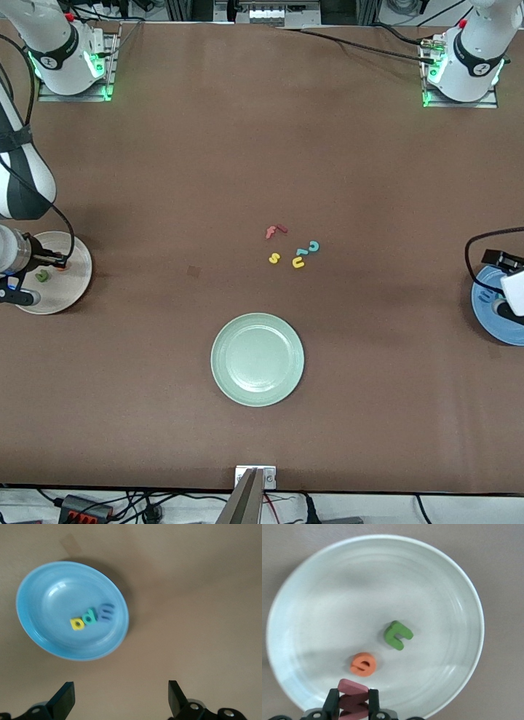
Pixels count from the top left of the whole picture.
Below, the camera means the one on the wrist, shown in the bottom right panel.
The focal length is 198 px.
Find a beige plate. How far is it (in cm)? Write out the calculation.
Position in the image: (305, 587)
Endpoints: (269, 614), (483, 637)
Apparent span = √((483 − 269)² + (637 − 614)²) = 215 px
Actual span ≈ 19.2 cm
Depth = focal length × actual span ÷ apparent span = 198 × 19.2 ÷ 215 = 17.7 cm
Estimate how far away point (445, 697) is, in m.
0.21
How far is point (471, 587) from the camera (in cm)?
16.4
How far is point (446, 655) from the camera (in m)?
0.21
